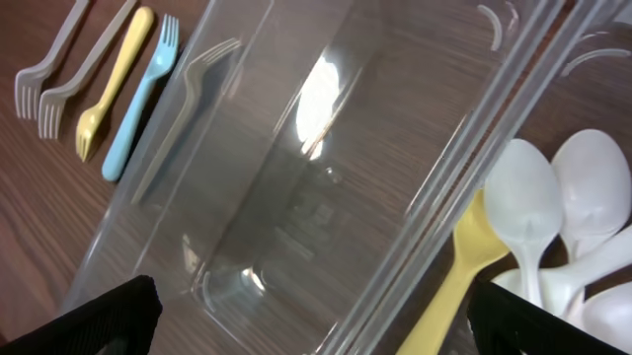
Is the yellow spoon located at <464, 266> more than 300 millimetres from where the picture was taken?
no
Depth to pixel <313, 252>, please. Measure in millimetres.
225 millimetres
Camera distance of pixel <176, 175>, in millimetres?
271 millimetres
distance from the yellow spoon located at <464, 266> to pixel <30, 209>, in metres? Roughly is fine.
0.41 metres
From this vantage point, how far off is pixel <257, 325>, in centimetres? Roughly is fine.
23 centimetres
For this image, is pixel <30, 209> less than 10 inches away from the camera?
no
